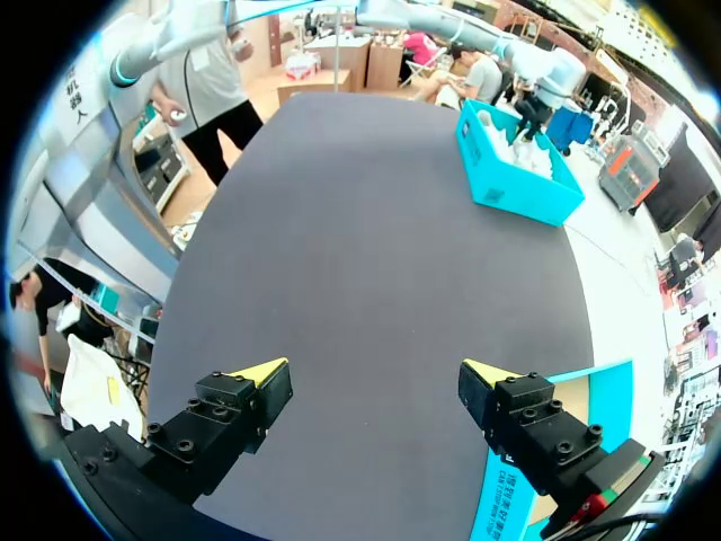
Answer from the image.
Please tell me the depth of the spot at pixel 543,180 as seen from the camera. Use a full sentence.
The spot at pixel 543,180 has a depth from the camera of 0.409m.

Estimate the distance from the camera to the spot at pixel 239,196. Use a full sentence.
In this image, the depth of the spot at pixel 239,196 is roughly 0.471m.

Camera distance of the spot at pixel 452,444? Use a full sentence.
The distance between the lens and the spot at pixel 452,444 is 0.298m.

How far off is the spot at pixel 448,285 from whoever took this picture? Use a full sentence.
The spot at pixel 448,285 sits 0.419m from the camera.

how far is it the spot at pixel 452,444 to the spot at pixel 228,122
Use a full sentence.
The actual distance between the spot at pixel 452,444 and the spot at pixel 228,122 is close to 1.370m.

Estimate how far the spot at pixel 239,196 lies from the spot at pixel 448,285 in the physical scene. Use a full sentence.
The direct distance between the spot at pixel 448,285 and the spot at pixel 239,196 works out to 0.502m.

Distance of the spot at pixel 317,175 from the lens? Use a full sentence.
The camera depth at the spot at pixel 317,175 is 0.515m.

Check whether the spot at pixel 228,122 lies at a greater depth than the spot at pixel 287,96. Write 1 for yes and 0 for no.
0

